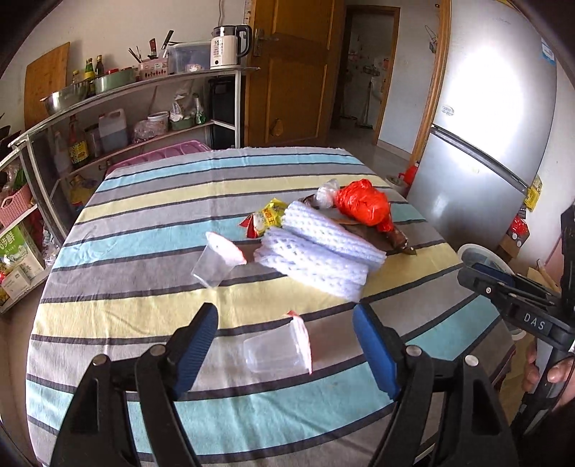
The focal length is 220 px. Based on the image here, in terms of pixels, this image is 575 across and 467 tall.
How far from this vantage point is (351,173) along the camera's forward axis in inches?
16.16

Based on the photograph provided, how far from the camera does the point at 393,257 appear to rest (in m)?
0.25

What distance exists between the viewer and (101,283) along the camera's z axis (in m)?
0.18

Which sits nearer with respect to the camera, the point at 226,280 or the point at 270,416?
the point at 270,416

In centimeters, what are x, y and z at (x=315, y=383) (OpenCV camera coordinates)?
(2.3, 10.2, 14.2)

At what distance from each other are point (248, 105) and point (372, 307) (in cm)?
124.9

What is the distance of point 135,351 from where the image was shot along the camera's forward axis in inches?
5.46

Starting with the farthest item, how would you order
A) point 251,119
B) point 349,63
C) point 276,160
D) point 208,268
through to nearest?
point 349,63 > point 251,119 > point 276,160 > point 208,268

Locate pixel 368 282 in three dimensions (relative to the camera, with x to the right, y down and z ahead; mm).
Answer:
(87, 37, 216)

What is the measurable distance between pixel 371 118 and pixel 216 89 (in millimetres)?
3020

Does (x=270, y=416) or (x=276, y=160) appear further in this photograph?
(x=276, y=160)

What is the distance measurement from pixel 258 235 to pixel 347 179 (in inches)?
8.94

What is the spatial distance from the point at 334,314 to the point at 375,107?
12.965 feet

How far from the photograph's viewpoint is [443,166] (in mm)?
661

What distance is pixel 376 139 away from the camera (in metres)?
2.38

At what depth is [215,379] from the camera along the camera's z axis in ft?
0.45

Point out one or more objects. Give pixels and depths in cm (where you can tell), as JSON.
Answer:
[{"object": "wooden door", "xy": [287, 68], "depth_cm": 102.0}, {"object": "red-printed peeled lid", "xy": [302, 344]}, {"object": "striped cloth", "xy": [151, 223], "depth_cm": 25.7}, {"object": "white electric kettle", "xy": [226, 47]}, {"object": "yellow snack packet", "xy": [266, 215], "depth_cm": 24.8}, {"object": "clear plastic cup", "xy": [215, 262]}]

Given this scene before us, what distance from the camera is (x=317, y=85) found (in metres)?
1.25
